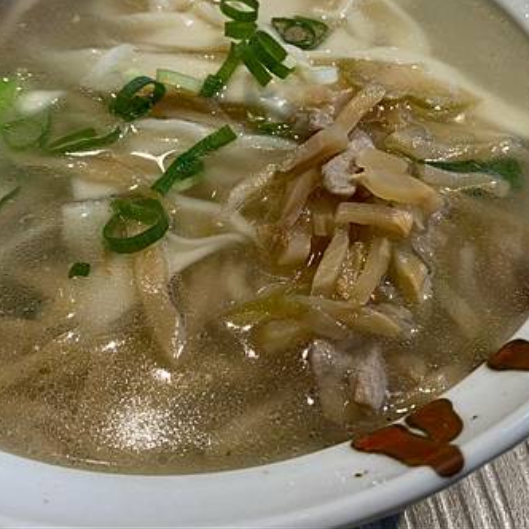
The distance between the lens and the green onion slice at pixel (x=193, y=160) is 29.5 centimeters.
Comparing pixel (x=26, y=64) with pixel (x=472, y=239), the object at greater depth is pixel (x=26, y=64).
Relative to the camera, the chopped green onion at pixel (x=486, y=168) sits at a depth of 30.0 centimeters.
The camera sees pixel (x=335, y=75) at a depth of 32.3 centimeters.
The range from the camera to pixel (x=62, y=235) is 28.5 centimeters.
